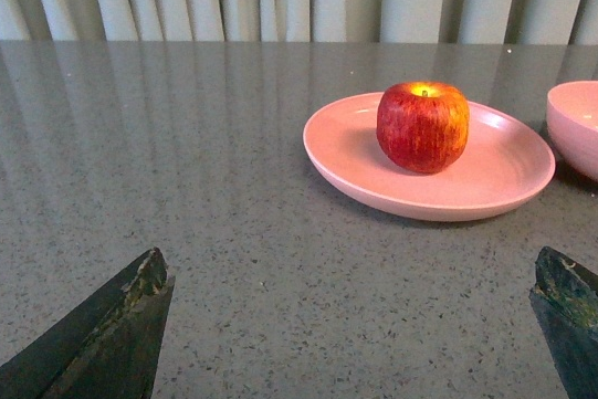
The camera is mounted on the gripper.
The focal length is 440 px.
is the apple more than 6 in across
nope
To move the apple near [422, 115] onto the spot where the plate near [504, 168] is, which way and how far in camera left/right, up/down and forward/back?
right: 3.0 in, down: 1.5 in, forward: 1.5 in
